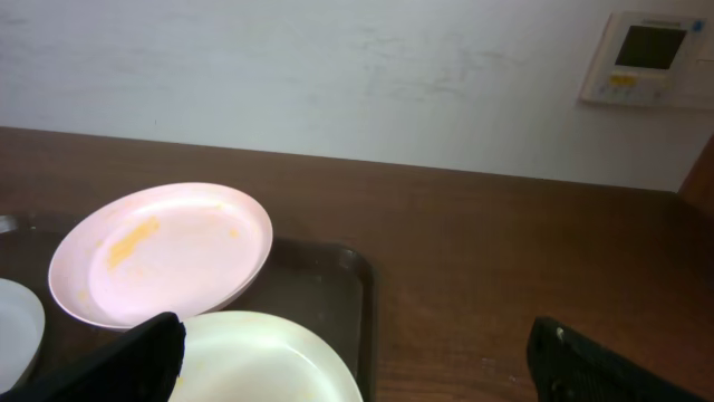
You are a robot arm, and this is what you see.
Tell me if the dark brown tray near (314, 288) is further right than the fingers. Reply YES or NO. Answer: NO
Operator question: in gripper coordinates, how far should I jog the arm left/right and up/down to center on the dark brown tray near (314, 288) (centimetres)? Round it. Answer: left 4 centimeters, down 15 centimeters
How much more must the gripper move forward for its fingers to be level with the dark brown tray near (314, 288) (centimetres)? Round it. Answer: 21 centimeters
